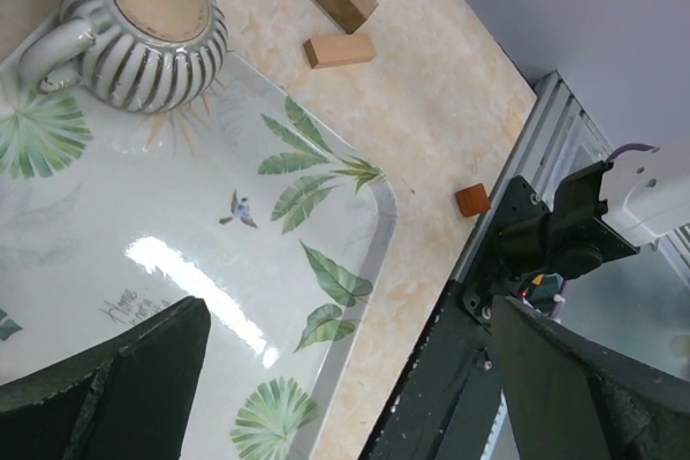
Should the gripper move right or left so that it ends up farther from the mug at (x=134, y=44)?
right
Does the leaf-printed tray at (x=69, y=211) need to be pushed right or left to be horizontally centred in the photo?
right
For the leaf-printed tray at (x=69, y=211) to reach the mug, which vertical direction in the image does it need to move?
up
